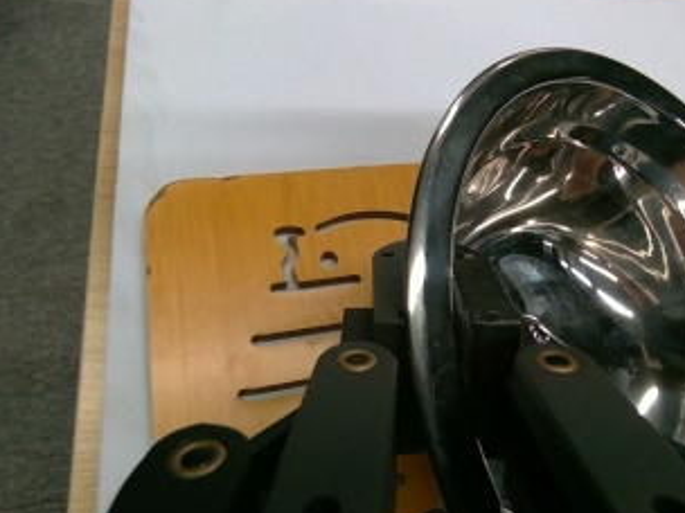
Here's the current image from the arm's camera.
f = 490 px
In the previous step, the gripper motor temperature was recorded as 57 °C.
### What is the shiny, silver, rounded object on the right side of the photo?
It is a polished metal bowl.

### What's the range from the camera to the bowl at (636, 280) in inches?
6.5 inches.

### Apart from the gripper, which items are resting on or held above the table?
A metal bowl and a slotted wooden board

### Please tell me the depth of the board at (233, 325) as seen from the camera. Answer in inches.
5.9 inches.

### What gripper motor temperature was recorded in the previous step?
The recorded gripper motor temperature was 57 °C.

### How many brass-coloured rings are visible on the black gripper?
Three

